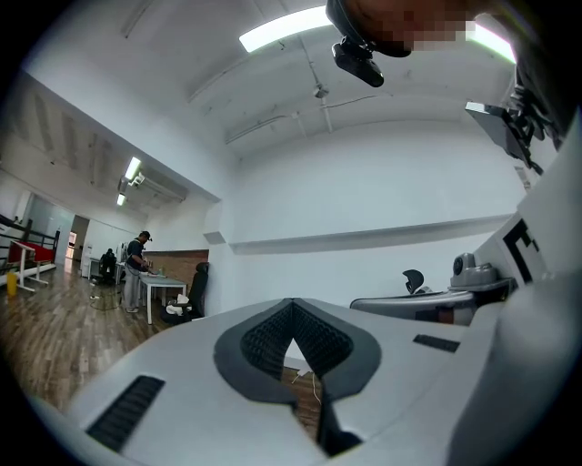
For point (164, 208) versus point (291, 275), closer to the camera is point (291, 275).
In camera coordinates, point (368, 267) has a depth of 1.29 m.
Depth comparison of point (275, 150) and point (199, 213): the farther is point (199, 213).
